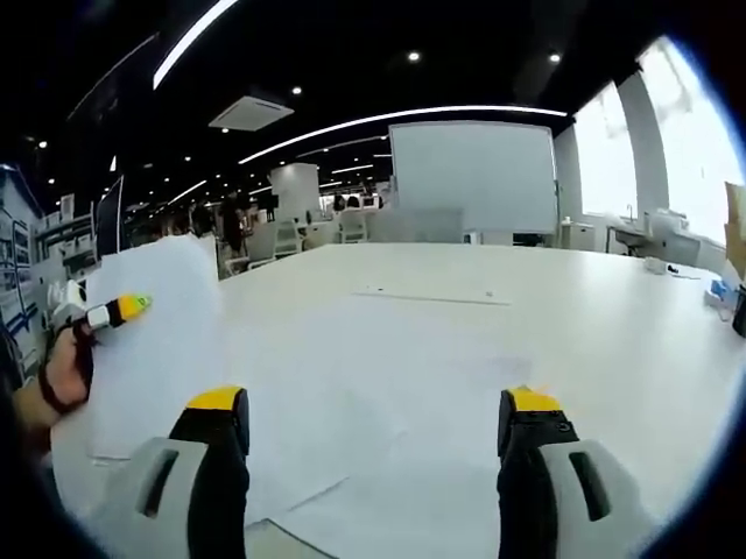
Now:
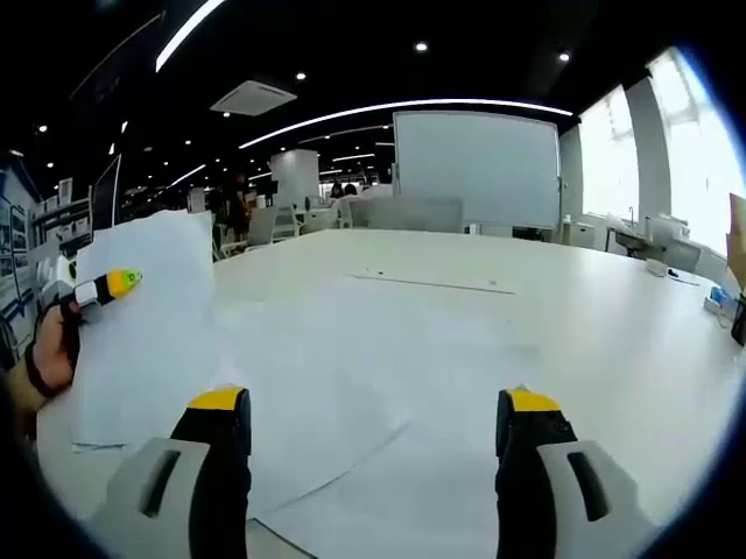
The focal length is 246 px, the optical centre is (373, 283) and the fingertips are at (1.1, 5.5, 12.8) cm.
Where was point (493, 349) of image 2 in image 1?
[491, 361]
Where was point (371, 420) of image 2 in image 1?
[370, 432]
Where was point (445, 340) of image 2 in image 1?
[444, 354]
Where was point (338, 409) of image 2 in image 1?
[339, 421]
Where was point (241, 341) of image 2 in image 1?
[247, 359]
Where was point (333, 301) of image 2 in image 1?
[335, 318]
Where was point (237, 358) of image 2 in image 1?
[242, 374]
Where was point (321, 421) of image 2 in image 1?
[322, 432]
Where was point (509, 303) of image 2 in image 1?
[507, 313]
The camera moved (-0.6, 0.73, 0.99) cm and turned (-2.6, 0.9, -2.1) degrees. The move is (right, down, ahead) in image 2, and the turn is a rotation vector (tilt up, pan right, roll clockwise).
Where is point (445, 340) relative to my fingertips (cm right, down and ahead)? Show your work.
In image 1: (444, 354)
Lens distortion: small
Without the rotation = (444, 354) rotated by (2.6, -0.9, 2.1) degrees = (437, 344)
Disparity in x = 437 - 445 = -8 px, too small to triangulate
Estimated depth ≈ 23.8 cm
Right of the camera ≈ 7.4 cm
Down from the camera ≈ 5.9 cm
Offset = (right, down, depth) - fingertips = (7.4, 5.9, 23.8) - (1.1, 5.5, 12.8) = (6.3, 0.4, 11.0) cm
Would the fingertips close on that exact spot? no
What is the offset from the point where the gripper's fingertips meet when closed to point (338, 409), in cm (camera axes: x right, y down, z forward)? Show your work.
In image 1: (339, 421)
Lens distortion: too large to triangulate
Estimated depth ≈ 15.7 cm
Right of the camera ≈ -2.5 cm
Down from the camera ≈ 9.0 cm
Offset = (right, down, depth) - fingertips = (-2.5, 9.0, 15.7) - (1.1, 5.5, 12.8) = (-3.6, 3.5, 2.9) cm
Would the fingertips close on that exact spot? no
